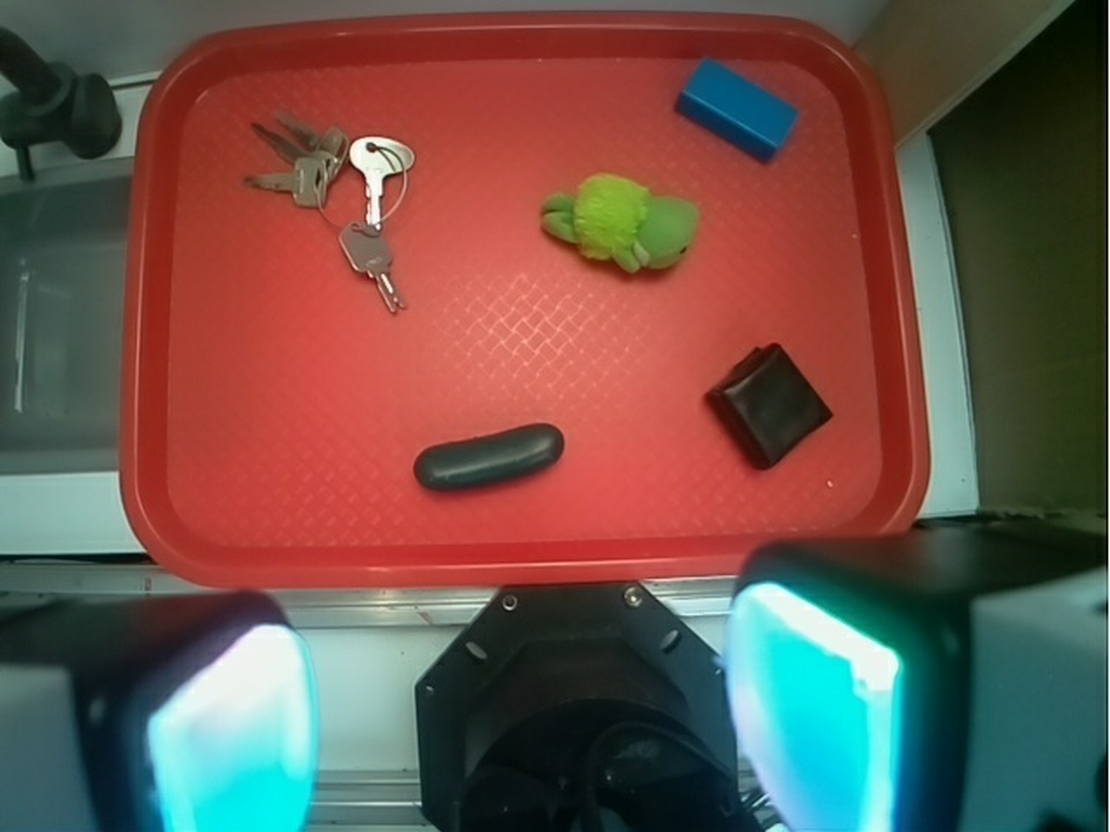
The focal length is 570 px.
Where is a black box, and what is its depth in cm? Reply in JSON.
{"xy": [767, 404], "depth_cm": 26.7}
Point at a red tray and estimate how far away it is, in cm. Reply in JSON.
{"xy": [176, 312], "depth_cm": 28.3}
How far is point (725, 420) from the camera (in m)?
0.280
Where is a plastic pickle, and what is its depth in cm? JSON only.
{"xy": [489, 458], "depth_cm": 26.4}
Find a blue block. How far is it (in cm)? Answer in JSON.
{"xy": [737, 108], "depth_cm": 28.2}
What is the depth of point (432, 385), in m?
0.281
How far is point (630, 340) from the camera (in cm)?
28.3
